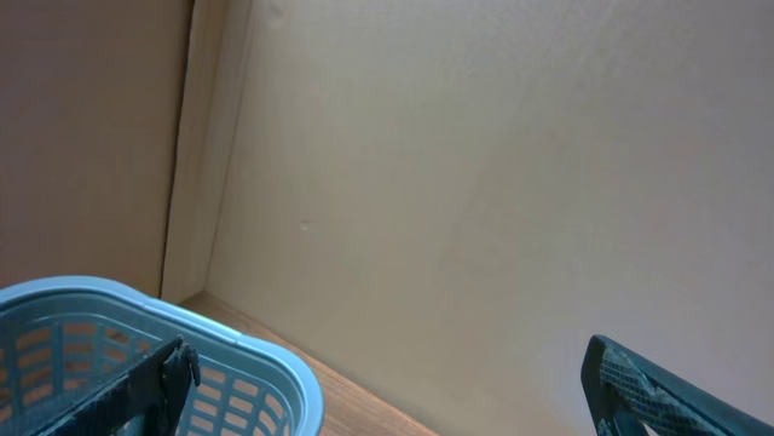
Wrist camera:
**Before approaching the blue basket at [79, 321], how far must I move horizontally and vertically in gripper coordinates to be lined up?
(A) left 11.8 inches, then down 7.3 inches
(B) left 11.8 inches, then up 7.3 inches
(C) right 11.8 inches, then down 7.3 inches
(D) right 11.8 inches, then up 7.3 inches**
A

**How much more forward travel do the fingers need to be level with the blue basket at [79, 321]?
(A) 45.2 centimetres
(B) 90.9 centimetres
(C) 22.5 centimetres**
C

